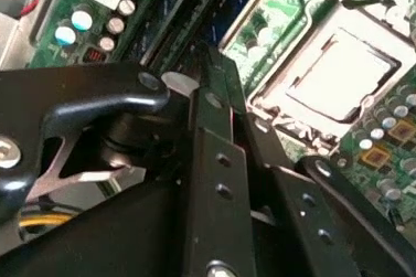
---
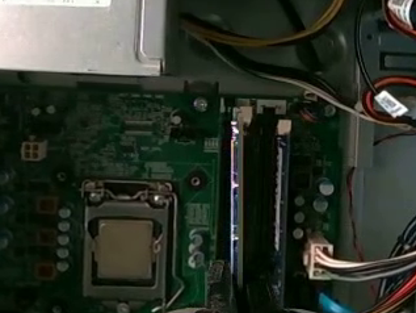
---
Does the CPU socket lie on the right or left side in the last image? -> left
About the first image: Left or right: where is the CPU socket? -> right
